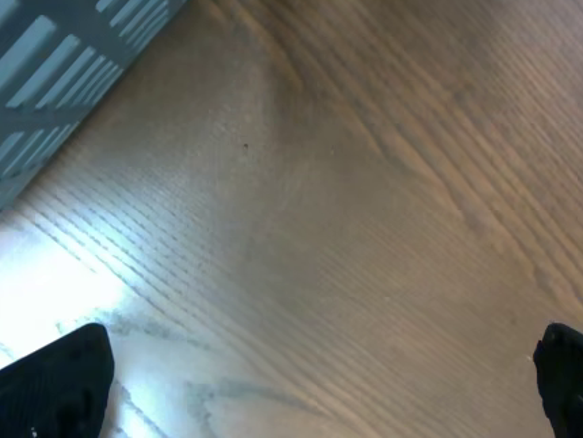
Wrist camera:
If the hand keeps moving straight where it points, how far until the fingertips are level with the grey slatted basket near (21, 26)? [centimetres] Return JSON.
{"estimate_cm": 4.8}
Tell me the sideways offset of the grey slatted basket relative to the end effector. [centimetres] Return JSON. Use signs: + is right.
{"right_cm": -7.6}
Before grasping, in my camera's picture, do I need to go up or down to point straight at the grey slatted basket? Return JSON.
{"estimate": "up"}
